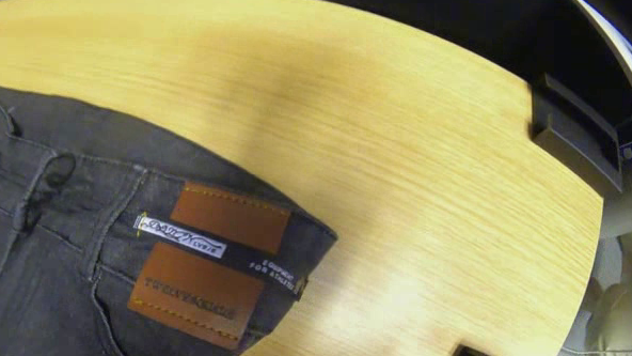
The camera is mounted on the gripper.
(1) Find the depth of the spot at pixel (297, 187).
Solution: ~6in
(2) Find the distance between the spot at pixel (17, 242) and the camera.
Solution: ~5in
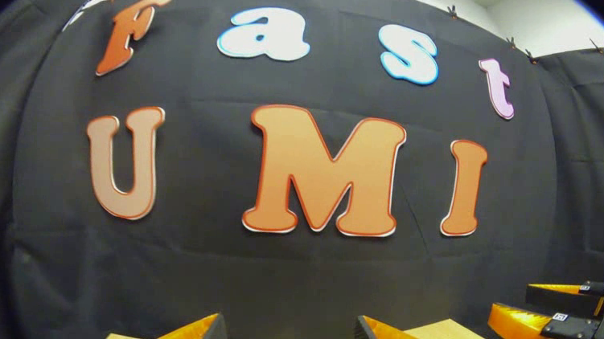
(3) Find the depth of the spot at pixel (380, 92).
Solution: ~23in
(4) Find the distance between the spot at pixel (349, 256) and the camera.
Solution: ~22in
